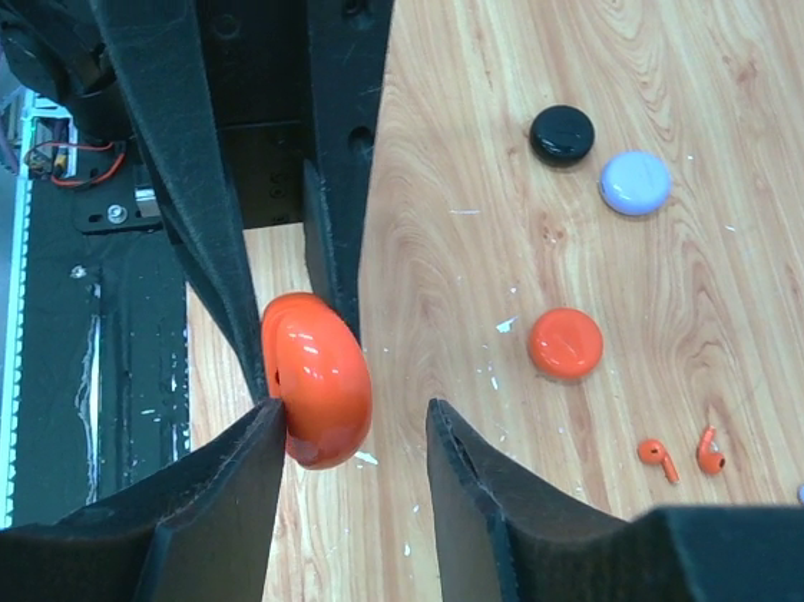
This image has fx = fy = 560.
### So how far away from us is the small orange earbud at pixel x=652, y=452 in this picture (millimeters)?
Depth: 366 mm.

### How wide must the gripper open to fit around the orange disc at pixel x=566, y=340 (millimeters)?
49 mm or so.

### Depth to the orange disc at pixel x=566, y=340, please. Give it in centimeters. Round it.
It's 37 cm away.

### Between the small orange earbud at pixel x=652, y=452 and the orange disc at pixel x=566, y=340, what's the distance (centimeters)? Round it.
I'd say 9 cm.

